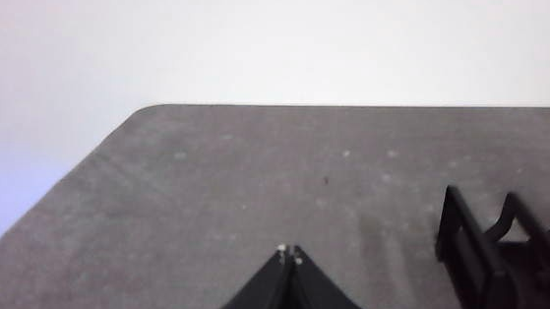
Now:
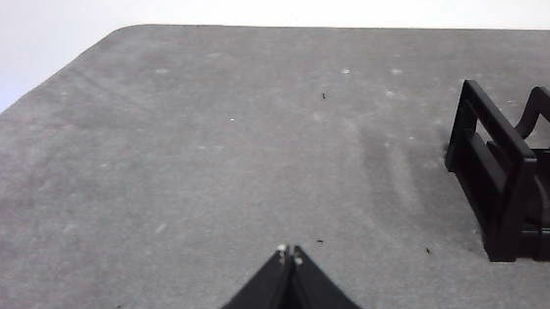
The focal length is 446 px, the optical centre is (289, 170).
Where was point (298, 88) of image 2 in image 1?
[303, 172]
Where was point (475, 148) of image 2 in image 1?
[459, 246]
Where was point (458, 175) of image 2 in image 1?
[446, 266]
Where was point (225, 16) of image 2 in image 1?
[236, 96]
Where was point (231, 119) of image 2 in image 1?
[243, 206]
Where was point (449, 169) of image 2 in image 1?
[438, 259]
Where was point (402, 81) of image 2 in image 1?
[398, 164]
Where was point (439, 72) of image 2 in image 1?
[431, 154]
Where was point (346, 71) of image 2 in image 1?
[347, 153]
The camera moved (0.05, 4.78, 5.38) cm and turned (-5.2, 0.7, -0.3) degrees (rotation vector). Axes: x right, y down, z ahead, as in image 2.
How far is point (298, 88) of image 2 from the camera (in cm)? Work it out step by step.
In image 1: (303, 172)
Lens distortion: small
Without the rotation = (303, 172) rotated by (5.2, -0.7, 0.3) degrees = (298, 131)
Shift in y = 131 - 88 = 43 px
Pixels from centre = 131 - 170 = -39 px
Depth = (focal length · move down - pixels from centre · move ahead) / shift = (446 · 4.78 - (-39) · 5.38) / 43 = (2131.88 - (-209.82)) / 43 = 2341.7 / 43 = 54.5 cm
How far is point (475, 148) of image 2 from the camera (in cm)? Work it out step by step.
In image 1: (459, 246)
Lens distortion: small
Without the rotation = (459, 246) rotated by (5.2, -0.7, 0.3) degrees = (451, 205)
Shift in y = 205 - 148 = 57 px
Pixels from centre = 205 - 170 = 35 px
Depth = (focal length · move down - pixels from centre · move ahead) / shift = (446 · 4.78 - 35 · 5.38) / 57 = (2131.88 - 188.3) / 57 = 1943.58 / 57 = 34.1 cm
